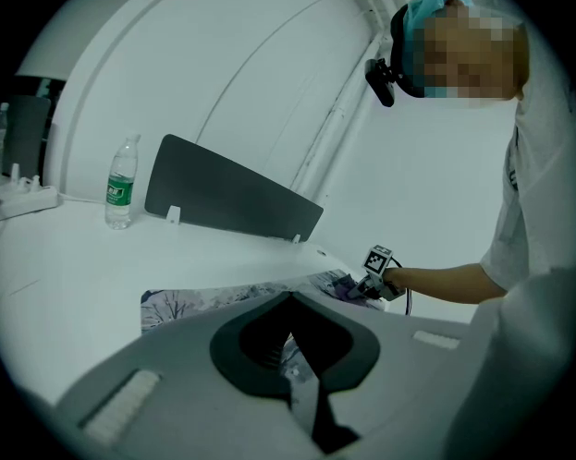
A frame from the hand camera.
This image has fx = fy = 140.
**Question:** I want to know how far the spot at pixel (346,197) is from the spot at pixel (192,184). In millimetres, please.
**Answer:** Roughly 871 mm.

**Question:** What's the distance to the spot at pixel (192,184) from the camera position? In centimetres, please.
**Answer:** Close to 36.3 cm.

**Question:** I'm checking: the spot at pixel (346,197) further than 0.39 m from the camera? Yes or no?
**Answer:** yes

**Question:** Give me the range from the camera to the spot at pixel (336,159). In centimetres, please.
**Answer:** 81.5 cm, roughly.

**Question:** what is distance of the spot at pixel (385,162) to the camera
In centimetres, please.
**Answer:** That's 73.5 cm.

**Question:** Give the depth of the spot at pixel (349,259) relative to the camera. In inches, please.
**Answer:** 33.8 in from the camera.

